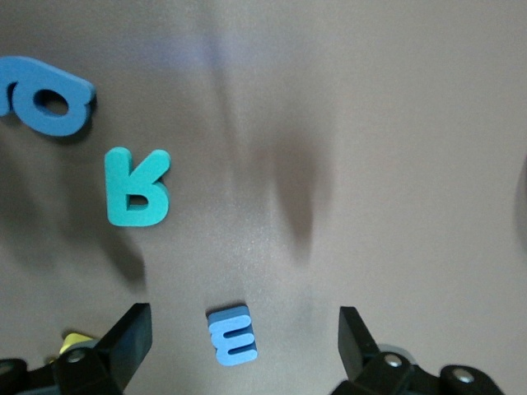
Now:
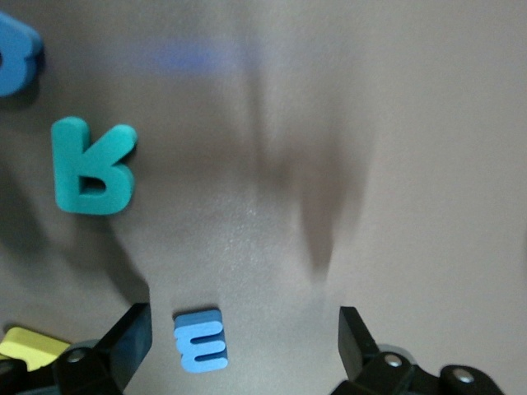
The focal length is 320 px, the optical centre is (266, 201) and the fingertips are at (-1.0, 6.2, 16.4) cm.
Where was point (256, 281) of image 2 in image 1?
[277, 277]
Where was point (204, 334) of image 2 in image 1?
[235, 328]
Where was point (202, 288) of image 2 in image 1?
[230, 286]
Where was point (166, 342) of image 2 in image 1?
[202, 338]
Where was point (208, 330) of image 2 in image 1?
[238, 324]
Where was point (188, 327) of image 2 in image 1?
[221, 323]
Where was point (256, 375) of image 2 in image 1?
[282, 366]
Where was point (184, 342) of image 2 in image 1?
[218, 337]
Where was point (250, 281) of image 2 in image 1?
[272, 276]
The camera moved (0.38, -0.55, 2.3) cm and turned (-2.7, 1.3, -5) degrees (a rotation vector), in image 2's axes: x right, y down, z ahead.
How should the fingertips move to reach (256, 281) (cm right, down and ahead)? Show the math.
In image 1: (277, 277)
Lens distortion: small
With the camera's turn undone = (277, 277) rotated by (2.7, -1.3, 5) degrees = (264, 262)
Disparity in y = 262 - 281 = -19 px
Pixels from centre = 262 - 201 = 61 px
Depth = (focal length * move down - pixels from centre * move ahead) / disparity = (320 * (-0.55) - 61 * 2.3) / (-19) = (-176 - 140.3) / (-19) = -316.3 / (-19) = 16.6 cm
Right of the camera = (x - centre x) * depth / focal length = (256 - 266) * 16.6 / 320 = -0.5 cm
Down from the camera = (y - centre y) * depth / focal length = (281 - 201) * 16.6 / 320 = 4.2 cm
From the fingertips = (right, down, depth) - fingertips = (-0.5, 4.2, 16.6) - (-1.0, 6.2, 16.4) = (0.5, -2.0, 0.2) cm
Would the fingertips close on that exact spot? no
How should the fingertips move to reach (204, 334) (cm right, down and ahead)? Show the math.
In image 1: (235, 328)
Lens distortion: small
With the camera's turn undone = (235, 328) rotated by (2.7, -1.3, 5) degrees = (218, 308)
Disparity in y = 308 - 334 = -26 px
Pixels from centre = 308 - 201 = 107 px
Depth = (focal length * move down - pixels from centre * move ahead) / disparity = (320 * (-0.55) - 107 * 2.3) / (-26) = (-176 - 246.1) / (-26) = -422.1 / (-26) = 16.2 cm
Right of the camera = (x - centre x) * depth / focal length = (204 - 266) * 16.2 / 320 = -3.1 cm
Down from the camera = (y - centre y) * depth / focal length = (334 - 201) * 16.2 / 320 = 6.7 cm
From the fingertips = (right, down, depth) - fingertips = (-3.1, 6.7, 16.2) - (-1.0, 6.2, 16.4) = (-2.1, 0.5, -0.2) cm
Would the fingertips close on that exact spot? maybe
